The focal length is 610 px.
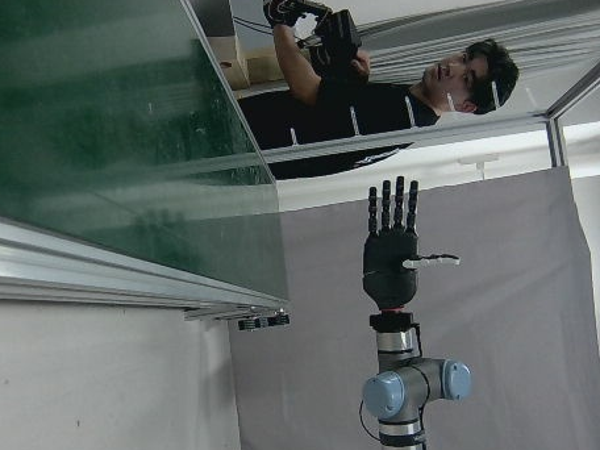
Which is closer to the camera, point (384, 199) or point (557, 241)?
point (384, 199)

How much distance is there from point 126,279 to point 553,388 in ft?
4.744

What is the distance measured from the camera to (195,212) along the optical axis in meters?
0.497

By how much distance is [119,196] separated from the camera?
309 millimetres

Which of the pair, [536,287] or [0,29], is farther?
[536,287]

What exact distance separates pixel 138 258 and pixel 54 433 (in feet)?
1.206

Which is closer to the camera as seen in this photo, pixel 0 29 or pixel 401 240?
pixel 0 29

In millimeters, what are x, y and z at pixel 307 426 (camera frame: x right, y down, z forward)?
(19, 527, 1565)

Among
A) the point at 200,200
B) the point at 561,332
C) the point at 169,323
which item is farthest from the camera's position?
the point at 561,332

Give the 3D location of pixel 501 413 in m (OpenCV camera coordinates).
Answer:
(0.494, 0.464, 1.506)

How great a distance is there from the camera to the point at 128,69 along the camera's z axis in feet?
1.168

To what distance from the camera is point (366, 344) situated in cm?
159.2

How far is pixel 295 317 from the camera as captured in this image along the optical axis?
1612 millimetres

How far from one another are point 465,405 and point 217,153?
1124 mm

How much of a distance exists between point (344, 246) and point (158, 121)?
4.114 ft

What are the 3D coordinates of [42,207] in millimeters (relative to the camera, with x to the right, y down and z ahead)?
(-97, -7, 224)

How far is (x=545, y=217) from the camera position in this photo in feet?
5.199

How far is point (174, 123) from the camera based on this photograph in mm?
461

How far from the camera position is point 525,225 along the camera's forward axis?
1585mm

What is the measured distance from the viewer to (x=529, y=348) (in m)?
1.532

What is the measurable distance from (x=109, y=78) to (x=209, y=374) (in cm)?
109.4

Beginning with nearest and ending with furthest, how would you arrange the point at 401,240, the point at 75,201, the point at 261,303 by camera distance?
1. the point at 75,201
2. the point at 261,303
3. the point at 401,240

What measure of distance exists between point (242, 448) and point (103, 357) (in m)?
0.927
